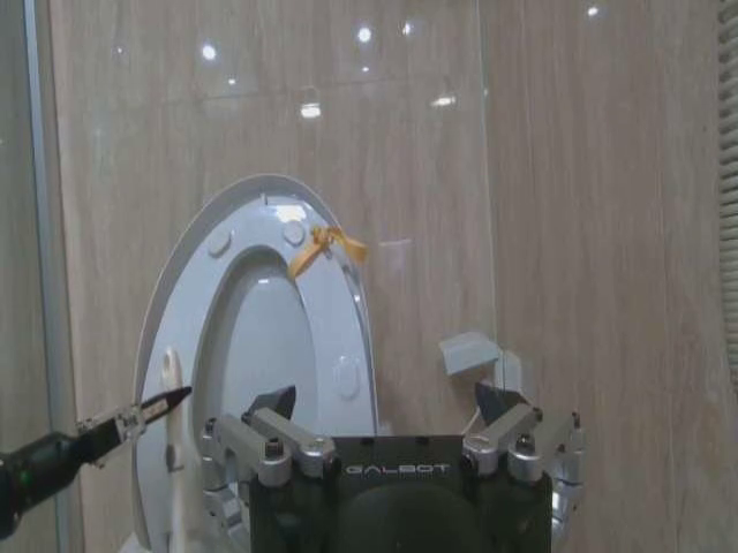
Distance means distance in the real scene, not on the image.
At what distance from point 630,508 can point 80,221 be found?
120.7 centimetres

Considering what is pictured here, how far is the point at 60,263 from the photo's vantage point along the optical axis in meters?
0.944

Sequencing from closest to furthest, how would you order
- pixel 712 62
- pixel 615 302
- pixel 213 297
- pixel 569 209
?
pixel 712 62, pixel 615 302, pixel 569 209, pixel 213 297

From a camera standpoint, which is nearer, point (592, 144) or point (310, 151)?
point (592, 144)

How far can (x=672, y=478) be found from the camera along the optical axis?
0.371 meters

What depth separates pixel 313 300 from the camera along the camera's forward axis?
0.611m

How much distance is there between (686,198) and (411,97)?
0.683m

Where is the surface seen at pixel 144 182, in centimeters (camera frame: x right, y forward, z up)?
(-57.1, 93.9, 18.3)

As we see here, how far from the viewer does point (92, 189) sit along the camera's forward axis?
942 mm

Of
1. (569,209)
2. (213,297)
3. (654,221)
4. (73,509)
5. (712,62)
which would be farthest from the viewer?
(73,509)

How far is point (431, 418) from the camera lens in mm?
918

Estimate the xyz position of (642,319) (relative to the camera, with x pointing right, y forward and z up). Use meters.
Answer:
(0.298, 0.404, -0.034)

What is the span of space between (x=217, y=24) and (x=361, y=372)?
2.545ft

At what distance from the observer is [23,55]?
879mm

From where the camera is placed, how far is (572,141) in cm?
53.7

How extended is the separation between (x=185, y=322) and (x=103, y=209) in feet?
1.696

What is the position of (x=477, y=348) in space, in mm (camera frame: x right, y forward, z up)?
(231, 801, -112)

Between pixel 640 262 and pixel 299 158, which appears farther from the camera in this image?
pixel 299 158

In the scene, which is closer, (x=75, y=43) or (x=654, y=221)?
(x=654, y=221)

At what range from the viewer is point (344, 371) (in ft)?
1.886

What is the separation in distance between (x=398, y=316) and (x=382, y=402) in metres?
0.166

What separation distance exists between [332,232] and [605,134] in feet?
1.318

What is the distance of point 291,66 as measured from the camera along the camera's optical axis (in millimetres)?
928
